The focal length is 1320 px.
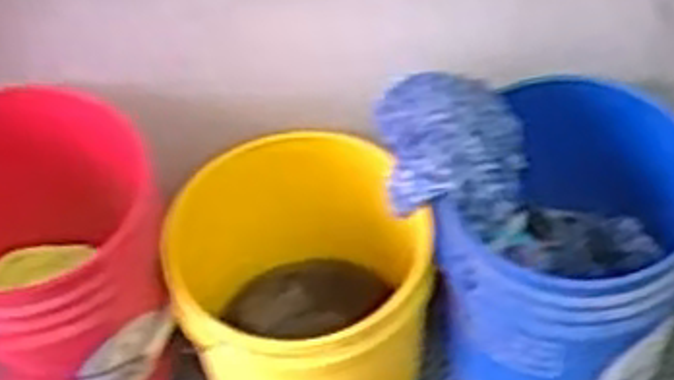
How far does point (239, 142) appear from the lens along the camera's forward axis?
1677 mm

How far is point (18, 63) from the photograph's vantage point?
167.7 centimetres

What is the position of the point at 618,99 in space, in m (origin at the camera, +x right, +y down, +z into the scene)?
(0.336, -0.108, 1.557)

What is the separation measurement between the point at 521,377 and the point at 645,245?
24.7cm

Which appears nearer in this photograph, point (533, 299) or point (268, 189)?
point (533, 299)

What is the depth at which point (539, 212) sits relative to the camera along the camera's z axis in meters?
1.711

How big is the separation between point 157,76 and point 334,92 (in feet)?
0.734

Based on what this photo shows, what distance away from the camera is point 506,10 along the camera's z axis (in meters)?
1.582

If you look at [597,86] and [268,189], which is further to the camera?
[268,189]

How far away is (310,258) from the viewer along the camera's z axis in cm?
180.4

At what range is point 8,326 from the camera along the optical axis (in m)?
1.499

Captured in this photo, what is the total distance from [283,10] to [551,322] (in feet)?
1.644

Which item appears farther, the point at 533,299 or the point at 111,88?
the point at 111,88

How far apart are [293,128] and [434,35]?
0.212 meters

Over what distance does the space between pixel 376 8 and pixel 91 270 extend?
457 millimetres

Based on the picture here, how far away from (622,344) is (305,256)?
0.515 metres

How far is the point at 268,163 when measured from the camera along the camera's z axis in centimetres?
170.2

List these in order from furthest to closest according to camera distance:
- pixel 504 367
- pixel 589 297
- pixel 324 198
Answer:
pixel 324 198 > pixel 504 367 > pixel 589 297

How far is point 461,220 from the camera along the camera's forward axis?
1490 millimetres

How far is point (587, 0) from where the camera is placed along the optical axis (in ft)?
5.051

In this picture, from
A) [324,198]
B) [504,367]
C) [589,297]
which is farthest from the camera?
[324,198]

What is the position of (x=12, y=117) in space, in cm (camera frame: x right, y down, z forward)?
(-39.7, -9.0, 167.1)

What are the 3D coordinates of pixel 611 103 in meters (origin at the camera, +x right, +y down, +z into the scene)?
(0.327, -0.103, 1.561)
